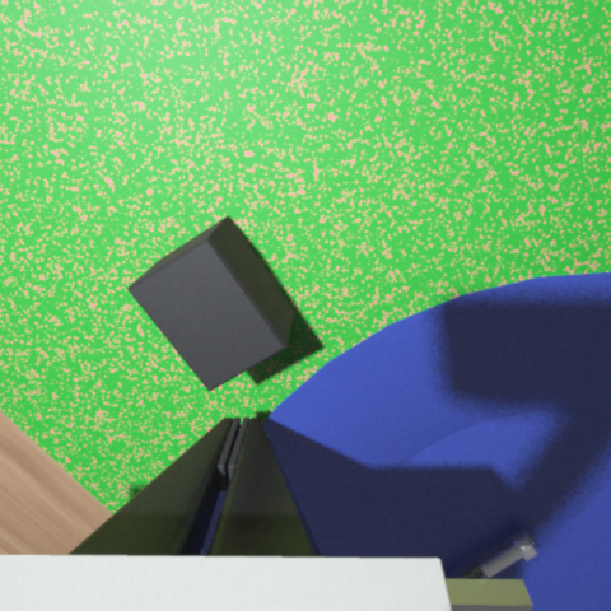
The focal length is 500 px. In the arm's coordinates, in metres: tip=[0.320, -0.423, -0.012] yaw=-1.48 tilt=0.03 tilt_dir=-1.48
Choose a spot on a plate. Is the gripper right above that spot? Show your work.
Plate: pixel (533, 441)
Where the gripper would land: (252, 393)
Gap right in the image ~ 0.095 m
Gap up in the image ~ -0.018 m
Image right, in the arm's axes = (cos(yaw), sin(yaw)) = (cos(-1.48), sin(-1.48)) = (0.091, -0.996)
Image up, in the arm's axes = (-sin(yaw), cos(yaw)) = (0.996, 0.091)
Move = gap right * image right + gap up * image up = 0.095 * (0.091, -0.996) + (-0.018) * (0.996, 0.091) = (-0.009, -0.096) m
Goal = tip + move = (0.320, -0.423) + (-0.009, -0.096) = (0.311, -0.519) m
Length of the move = sqrt((-0.009)**2 + (-0.096)**2) = 0.096 m
Lined up (within 0.02 m)? 0.096 >= 0.02, so no
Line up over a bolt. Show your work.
Bolt: pixel (503, 556)
Where the gripper would land: (252, 393)
Gap right in the image ~ 0.088 m
Gap up in the image ~ -0.063 m
Image right, in the arm's axes = (cos(yaw), sin(yaw)) = (cos(-1.48), sin(-1.48)) = (0.091, -0.996)
Image up, in the arm's axes = (-sin(yaw), cos(yaw)) = (0.996, 0.091)
Move = gap right * image right + gap up * image up = 0.088 * (0.091, -0.996) + (-0.063) * (0.996, 0.091) = (-0.055, -0.093) m
Goal = tip + move = (0.320, -0.423) + (-0.055, -0.093) = (0.265, -0.516) m
Length of the move = sqrt((-0.055)**2 + (-0.093)**2) = 0.108 m
Lined up before moving (within 0.02 m)? 0.108 >= 0.02, so no
